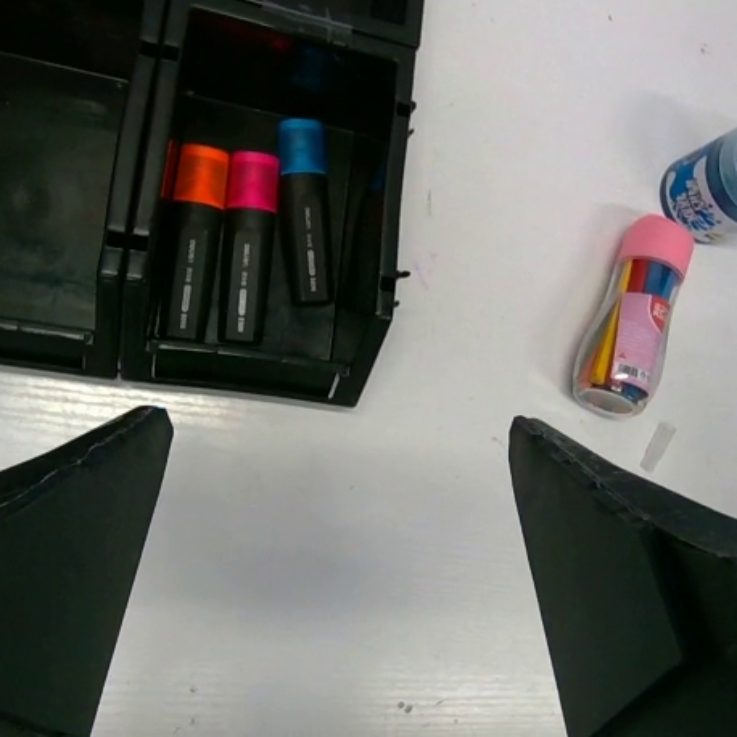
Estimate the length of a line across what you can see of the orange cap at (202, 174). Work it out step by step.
True size ≈ 3.2 cm
Edge pixels: (198, 202), (207, 146)
Size in pixels = √((207 - 198)² + (202 - 146)²) = 57 px
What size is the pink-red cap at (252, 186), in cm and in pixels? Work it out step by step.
True size ≈ 3.2 cm
Edge pixels: (251, 208), (255, 152)
Size in pixels = √((255 - 251)² + (208 - 152)²) = 56 px
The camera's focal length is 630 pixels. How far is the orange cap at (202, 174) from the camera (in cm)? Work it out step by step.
Distance = focal length × true size / size in pixels = 630 × 3.2 / 57 = 35.4 cm
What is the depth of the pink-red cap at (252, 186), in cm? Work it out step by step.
Distance = focal length × true size / size in pixels = 630 × 3.2 / 56 = 36.0 cm
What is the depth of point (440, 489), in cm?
37.4
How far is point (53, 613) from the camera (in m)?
0.098
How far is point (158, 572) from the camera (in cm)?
32.8
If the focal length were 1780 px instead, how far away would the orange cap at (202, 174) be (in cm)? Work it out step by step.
Distance = focal length × true size / size in pixels = 1780 × 3.2 / 57 = 99.9 cm
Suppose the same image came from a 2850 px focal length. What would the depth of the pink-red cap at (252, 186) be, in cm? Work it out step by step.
Distance = focal length × true size / size in pixels = 2850 × 3.2 / 56 = 162.9 cm
